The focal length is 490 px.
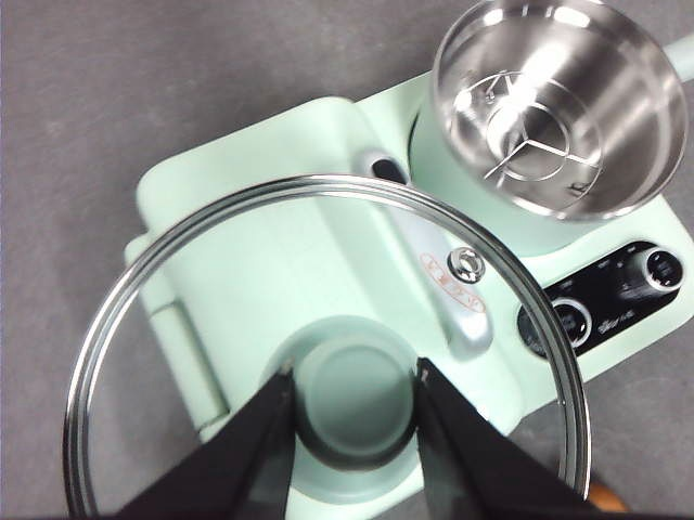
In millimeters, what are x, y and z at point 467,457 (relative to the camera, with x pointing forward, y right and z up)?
(80, 18, -32)

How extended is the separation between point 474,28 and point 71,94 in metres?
0.338

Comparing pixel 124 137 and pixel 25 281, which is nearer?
pixel 25 281

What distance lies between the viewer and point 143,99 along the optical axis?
429 millimetres

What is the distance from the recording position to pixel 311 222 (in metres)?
0.318

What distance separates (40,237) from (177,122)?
0.143 m

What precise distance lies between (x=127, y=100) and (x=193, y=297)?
0.227 metres

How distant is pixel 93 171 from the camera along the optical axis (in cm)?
40.8

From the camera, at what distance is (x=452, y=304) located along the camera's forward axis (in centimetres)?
27.3

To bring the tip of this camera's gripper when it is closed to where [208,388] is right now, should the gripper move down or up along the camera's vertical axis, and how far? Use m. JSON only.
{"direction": "down", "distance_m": 0.049}

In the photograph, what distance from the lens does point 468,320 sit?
10.69 inches

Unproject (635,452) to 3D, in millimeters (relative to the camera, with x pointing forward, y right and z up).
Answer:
(383, 218, -149)

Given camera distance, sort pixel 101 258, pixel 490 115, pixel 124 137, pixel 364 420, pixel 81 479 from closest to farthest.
1. pixel 364 420
2. pixel 81 479
3. pixel 490 115
4. pixel 101 258
5. pixel 124 137

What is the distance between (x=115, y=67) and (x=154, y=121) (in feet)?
0.212

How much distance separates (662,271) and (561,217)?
12.2 centimetres

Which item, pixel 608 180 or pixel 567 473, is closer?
pixel 567 473

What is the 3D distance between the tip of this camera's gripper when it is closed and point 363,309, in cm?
18.2

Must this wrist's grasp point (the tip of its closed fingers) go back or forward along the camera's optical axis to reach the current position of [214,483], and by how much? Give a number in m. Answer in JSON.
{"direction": "back", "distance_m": 0.049}

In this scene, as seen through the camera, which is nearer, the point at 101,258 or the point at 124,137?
the point at 101,258

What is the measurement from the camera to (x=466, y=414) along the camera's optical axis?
9.3 centimetres

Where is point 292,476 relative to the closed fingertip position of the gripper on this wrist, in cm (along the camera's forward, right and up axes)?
(-0.2, -1.6, -2.3)

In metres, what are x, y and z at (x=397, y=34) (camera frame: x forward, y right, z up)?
(0.465, 0.040, 0.214)

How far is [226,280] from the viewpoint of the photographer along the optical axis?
1.001 ft

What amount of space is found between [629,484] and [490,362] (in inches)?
7.17

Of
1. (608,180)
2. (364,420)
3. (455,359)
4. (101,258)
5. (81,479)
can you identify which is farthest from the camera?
(101,258)

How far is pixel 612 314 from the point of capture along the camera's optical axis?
1.149ft

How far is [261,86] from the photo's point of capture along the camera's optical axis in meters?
0.441
